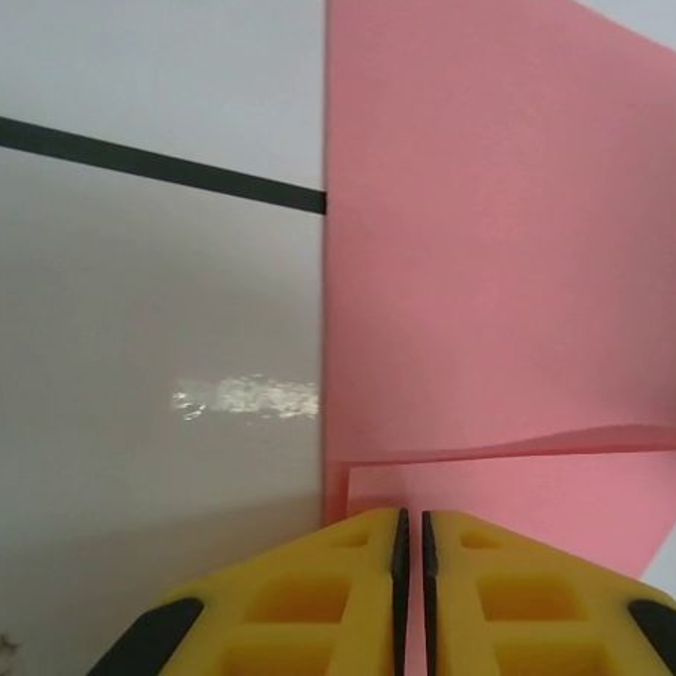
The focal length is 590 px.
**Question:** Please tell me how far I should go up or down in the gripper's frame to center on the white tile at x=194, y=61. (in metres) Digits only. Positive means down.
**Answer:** -0.068

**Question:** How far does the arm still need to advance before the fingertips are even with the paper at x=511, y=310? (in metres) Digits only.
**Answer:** 0.038

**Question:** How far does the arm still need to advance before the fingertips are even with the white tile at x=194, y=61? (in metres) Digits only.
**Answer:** 0.029

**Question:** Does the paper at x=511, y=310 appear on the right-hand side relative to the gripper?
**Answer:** Yes.

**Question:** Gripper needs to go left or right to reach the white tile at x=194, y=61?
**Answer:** left

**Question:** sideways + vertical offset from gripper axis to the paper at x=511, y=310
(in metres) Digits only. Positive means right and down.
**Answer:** 0.019, -0.022

